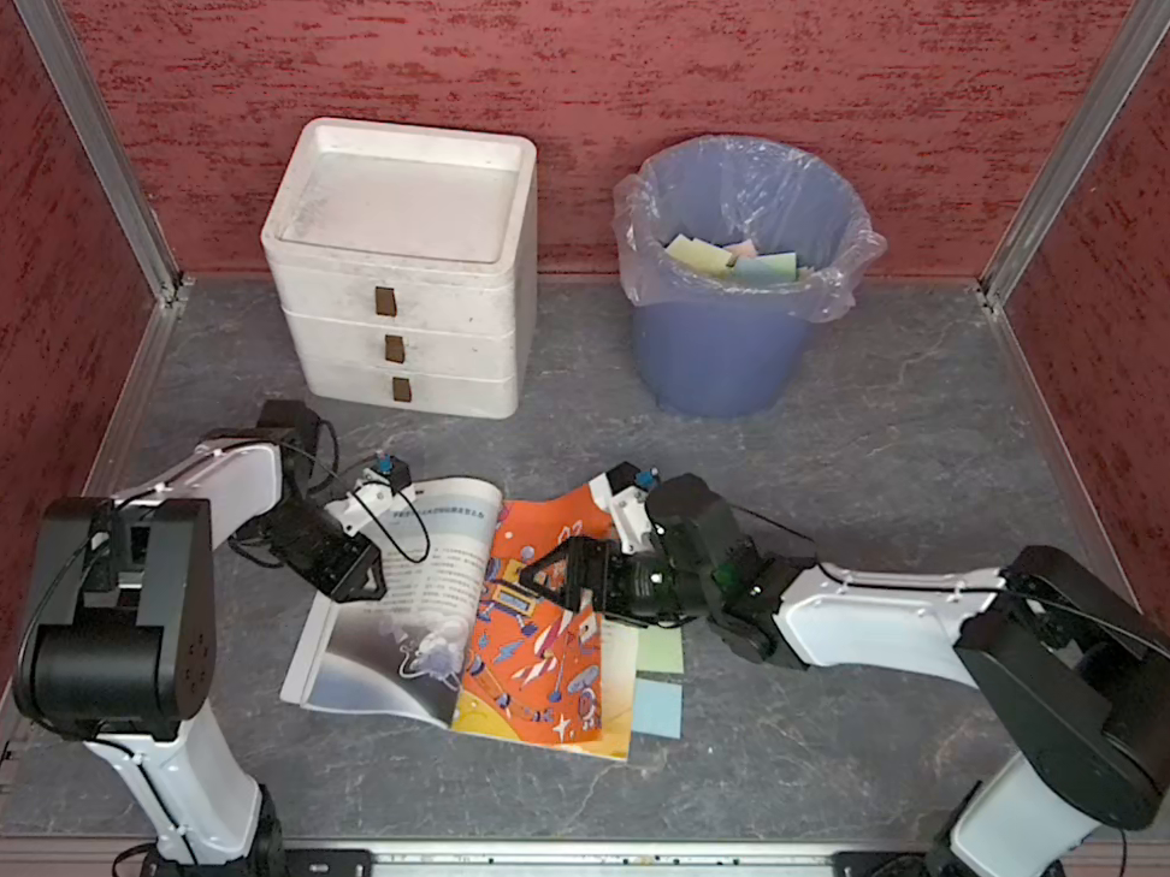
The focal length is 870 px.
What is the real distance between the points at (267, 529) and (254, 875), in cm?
26.8
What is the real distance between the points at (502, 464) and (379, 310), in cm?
24.3
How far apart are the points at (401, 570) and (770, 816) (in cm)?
43.0
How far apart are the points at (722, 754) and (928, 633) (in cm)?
37.1
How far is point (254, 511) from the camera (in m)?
0.670
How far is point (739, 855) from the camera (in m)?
0.789
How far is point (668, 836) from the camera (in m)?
0.790
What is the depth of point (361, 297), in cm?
93.9
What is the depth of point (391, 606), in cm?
90.4
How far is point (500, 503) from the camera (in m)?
0.989
